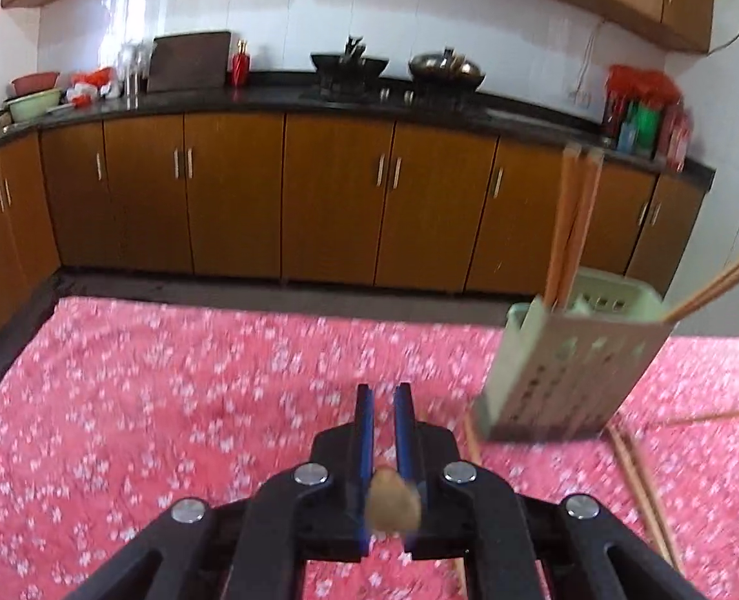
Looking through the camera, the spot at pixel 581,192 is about 0.16 meters away.
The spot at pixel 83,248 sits 1.46 meters from the camera.
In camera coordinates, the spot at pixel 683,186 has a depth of 1.34 meters.
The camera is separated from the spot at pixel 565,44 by 1.52 meters.
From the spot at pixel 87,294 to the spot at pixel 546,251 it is 2.00 meters.
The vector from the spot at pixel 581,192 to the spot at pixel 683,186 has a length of 1.85 meters.
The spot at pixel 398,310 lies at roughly 1.57 meters from the camera.
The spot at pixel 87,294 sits 1.43 meters from the camera.
